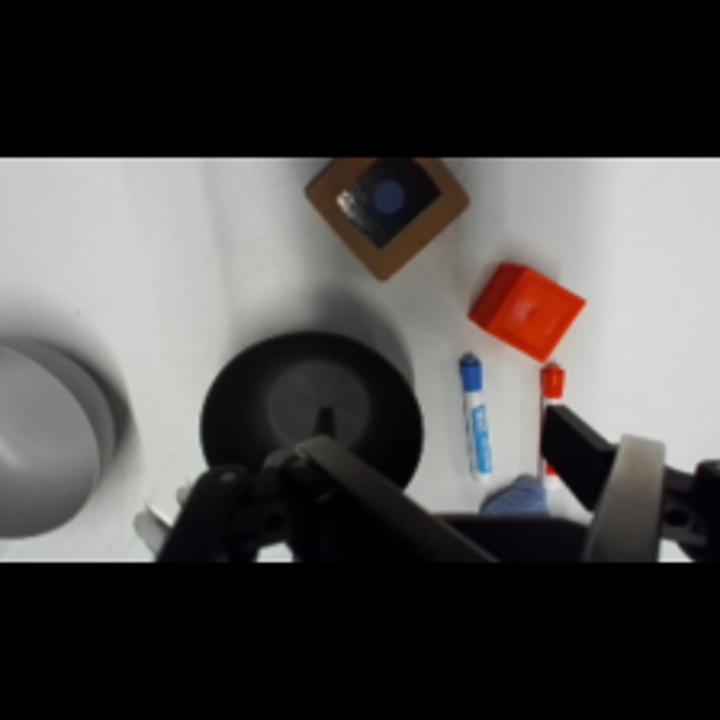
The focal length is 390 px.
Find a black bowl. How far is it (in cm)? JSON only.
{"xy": [287, 390], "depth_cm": 35.2}
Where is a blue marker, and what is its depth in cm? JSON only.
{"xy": [477, 409], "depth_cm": 34.9}
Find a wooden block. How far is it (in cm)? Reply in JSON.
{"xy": [387, 210], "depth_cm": 28.1}
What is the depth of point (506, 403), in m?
0.360
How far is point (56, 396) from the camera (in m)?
0.355
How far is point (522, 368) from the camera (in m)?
0.351
